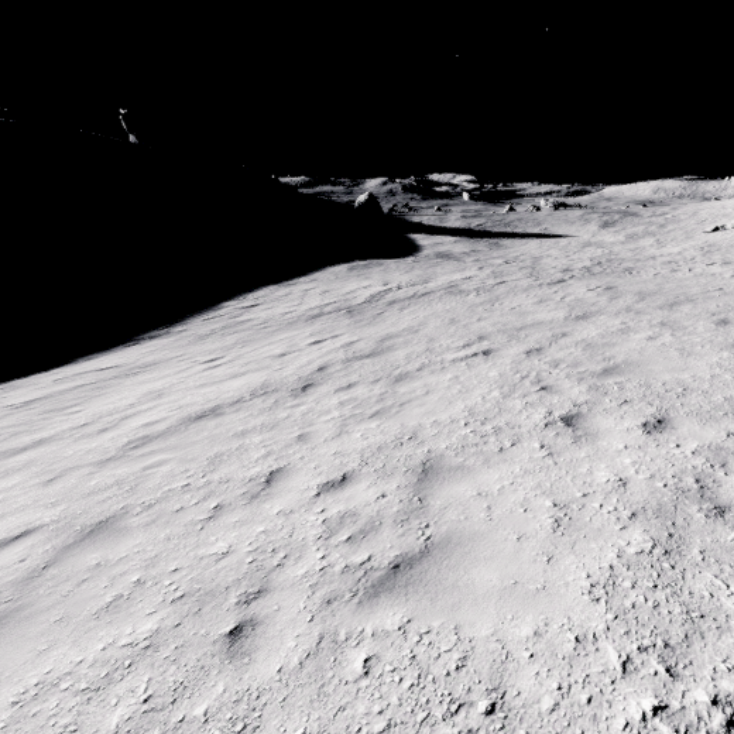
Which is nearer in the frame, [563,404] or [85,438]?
[563,404]

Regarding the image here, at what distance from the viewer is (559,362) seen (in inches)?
343

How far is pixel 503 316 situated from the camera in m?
13.3

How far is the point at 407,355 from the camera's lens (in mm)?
11251

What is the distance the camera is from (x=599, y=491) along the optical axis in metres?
4.45

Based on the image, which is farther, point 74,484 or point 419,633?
point 74,484

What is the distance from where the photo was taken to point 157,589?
4360 millimetres

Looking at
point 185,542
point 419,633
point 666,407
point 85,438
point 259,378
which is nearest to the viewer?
point 419,633

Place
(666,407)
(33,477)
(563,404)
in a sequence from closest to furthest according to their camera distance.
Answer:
(666,407), (563,404), (33,477)

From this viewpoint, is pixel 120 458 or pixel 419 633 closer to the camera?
pixel 419 633

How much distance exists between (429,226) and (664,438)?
54988mm

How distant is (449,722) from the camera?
2584mm

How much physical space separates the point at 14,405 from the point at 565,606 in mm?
14893

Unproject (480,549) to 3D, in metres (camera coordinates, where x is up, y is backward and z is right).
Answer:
(-1.63, -3.98, 1.03)

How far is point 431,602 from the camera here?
3.51 m

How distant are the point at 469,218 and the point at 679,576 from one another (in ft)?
203

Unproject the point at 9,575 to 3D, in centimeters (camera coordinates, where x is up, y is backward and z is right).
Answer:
(-226, -517, -385)

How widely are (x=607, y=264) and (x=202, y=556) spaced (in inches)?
905

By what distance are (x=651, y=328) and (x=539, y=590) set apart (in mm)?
8651

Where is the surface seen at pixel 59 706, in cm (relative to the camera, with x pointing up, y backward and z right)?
(-232, -325, -209)

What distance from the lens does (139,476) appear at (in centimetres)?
724

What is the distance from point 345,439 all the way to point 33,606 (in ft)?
13.1

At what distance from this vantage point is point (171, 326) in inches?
827
